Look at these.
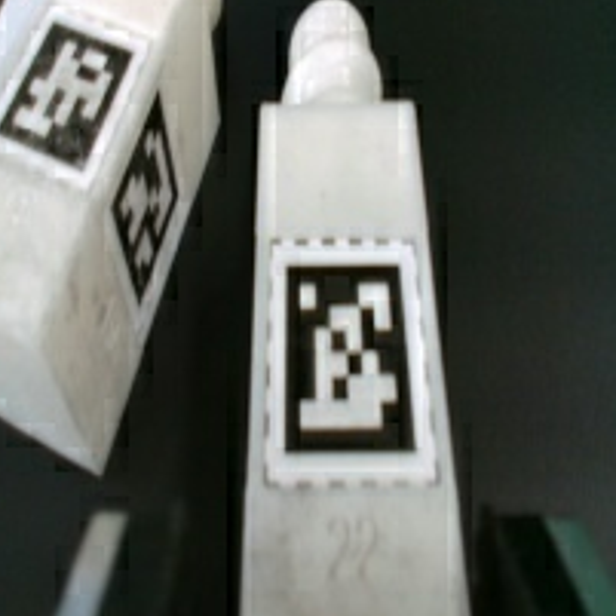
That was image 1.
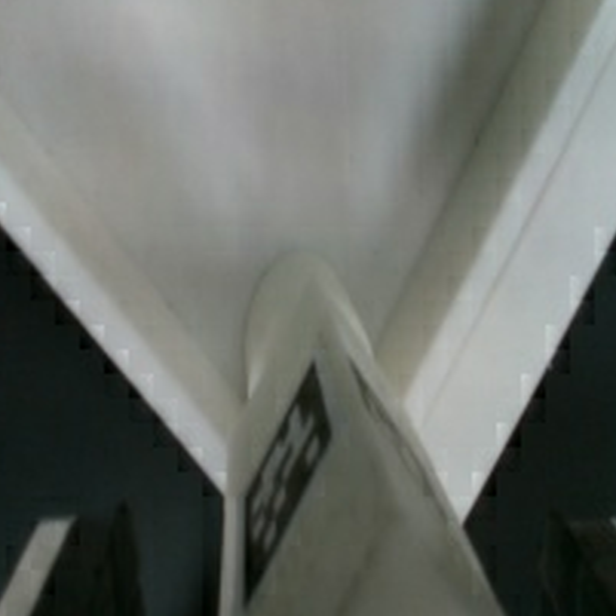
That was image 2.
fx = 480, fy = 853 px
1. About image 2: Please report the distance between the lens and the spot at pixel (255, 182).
13.8cm or so.
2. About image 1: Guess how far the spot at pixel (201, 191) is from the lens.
Its depth is about 12.5cm.
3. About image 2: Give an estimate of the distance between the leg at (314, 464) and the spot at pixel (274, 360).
Estimated: 3.8cm.
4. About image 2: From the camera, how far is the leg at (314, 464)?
7.4cm or so.
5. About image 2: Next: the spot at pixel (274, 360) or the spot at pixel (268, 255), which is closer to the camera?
The spot at pixel (274, 360) is closer.
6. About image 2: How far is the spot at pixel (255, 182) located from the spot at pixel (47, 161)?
5.5cm
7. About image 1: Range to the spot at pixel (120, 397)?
10.3cm from the camera.
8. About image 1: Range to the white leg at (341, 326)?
Roughly 7.7cm from the viewpoint.
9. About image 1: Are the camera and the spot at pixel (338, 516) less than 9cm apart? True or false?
True
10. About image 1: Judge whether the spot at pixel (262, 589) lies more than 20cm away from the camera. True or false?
False
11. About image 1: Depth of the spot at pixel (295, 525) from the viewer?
Estimated at 6.6cm.
